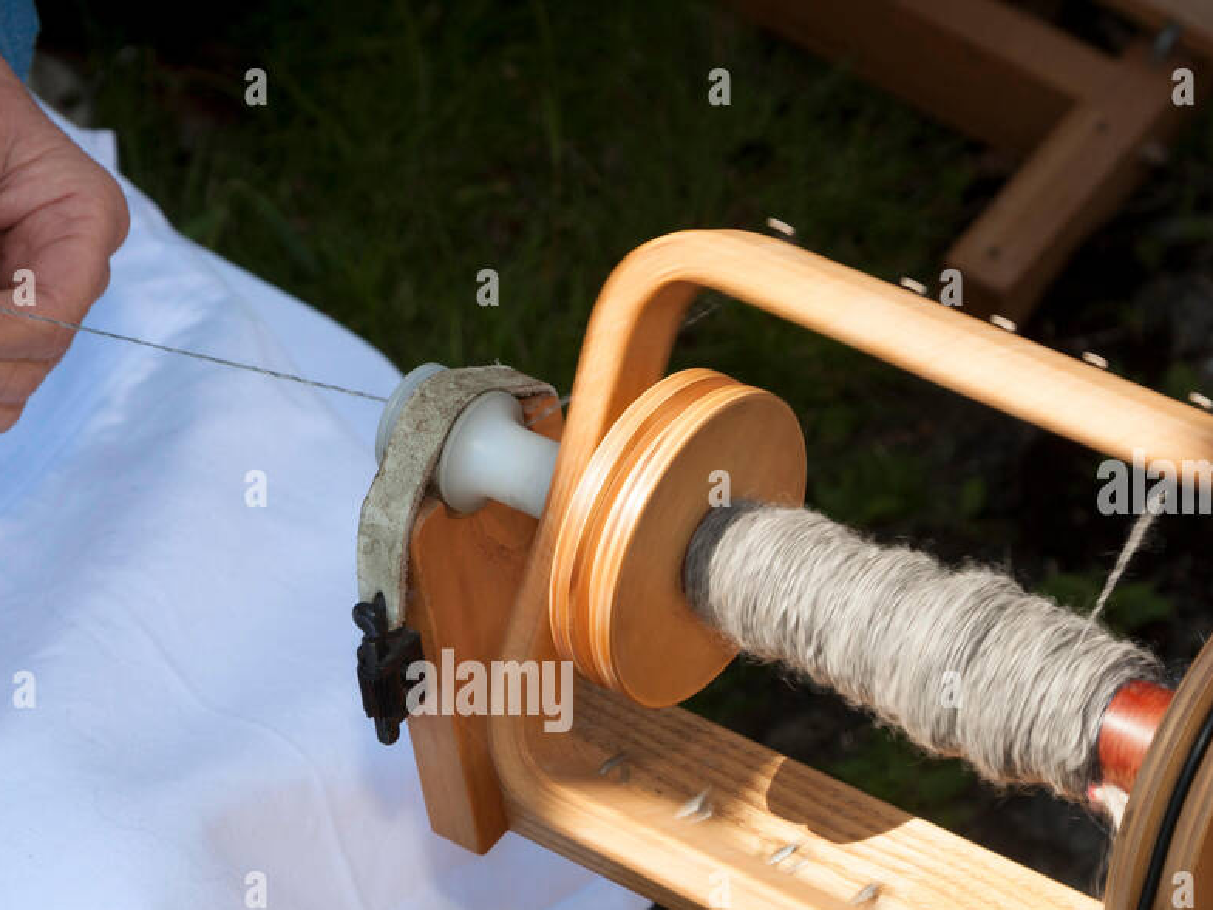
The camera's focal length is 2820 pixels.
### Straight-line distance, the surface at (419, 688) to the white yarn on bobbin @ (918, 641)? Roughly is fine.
0.12 m

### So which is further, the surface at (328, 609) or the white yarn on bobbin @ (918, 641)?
the surface at (328, 609)

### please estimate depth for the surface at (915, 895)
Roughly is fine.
0.64 m

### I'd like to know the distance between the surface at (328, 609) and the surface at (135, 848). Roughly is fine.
0.10 m

